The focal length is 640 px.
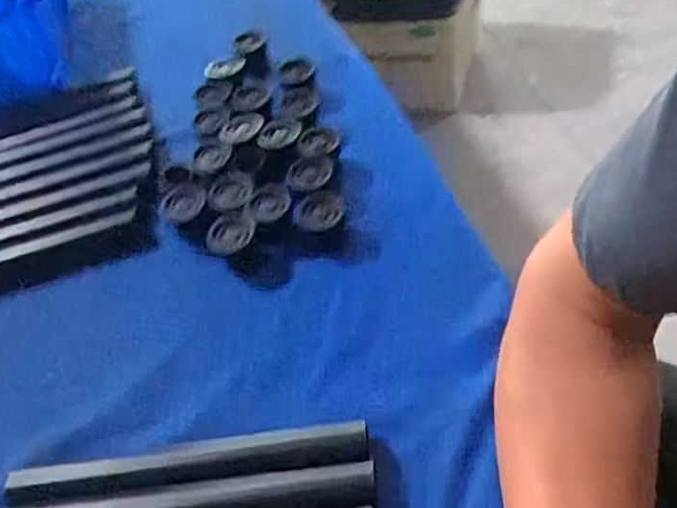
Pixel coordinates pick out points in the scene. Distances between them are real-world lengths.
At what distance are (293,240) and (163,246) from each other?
10.8 cm

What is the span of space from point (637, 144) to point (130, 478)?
331 millimetres

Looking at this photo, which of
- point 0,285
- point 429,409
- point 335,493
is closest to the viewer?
point 335,493

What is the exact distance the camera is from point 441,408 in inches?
15.43

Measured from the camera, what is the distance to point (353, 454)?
1.205 ft

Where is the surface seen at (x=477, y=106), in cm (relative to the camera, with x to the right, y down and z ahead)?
(35.9, -38.0, 164.9)

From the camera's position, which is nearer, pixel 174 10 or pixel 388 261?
pixel 388 261

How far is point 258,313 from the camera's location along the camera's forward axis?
18.18 inches

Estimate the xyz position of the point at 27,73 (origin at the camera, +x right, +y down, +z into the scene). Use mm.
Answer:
(-302, -176, 622)

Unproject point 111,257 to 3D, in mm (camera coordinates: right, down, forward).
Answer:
(-180, 3, 506)

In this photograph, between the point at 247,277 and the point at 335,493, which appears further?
the point at 247,277

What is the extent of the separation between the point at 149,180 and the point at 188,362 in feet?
0.510

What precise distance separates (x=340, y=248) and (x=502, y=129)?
1099mm

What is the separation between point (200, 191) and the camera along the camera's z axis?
0.492 meters

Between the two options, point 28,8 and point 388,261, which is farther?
point 28,8

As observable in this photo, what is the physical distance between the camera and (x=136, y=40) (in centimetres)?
72.5

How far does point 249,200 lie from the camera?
483 mm

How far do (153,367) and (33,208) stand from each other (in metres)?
0.188

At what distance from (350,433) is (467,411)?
0.235 feet

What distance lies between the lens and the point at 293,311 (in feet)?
1.489

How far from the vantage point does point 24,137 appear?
591mm

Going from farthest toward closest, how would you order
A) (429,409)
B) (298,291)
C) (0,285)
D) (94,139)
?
(94,139) → (0,285) → (298,291) → (429,409)

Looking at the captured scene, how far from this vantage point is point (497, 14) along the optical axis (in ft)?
5.377
